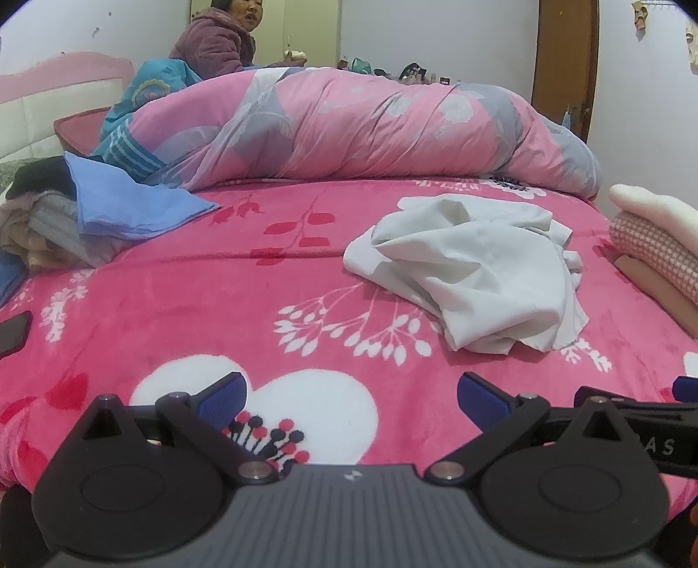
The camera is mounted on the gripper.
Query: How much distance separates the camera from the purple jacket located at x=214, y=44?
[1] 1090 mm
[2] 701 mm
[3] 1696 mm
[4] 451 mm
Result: [2] 701 mm
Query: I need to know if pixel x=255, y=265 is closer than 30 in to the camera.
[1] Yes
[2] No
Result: [1] Yes
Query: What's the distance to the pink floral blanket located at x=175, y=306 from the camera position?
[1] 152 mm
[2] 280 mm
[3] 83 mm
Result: [2] 280 mm
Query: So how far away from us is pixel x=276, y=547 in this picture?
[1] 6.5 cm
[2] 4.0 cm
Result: [2] 4.0 cm
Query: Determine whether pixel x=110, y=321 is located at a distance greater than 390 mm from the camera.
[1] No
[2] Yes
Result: [1] No
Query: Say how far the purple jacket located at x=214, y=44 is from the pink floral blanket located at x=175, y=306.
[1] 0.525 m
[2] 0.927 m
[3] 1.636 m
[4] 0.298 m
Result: [2] 0.927 m
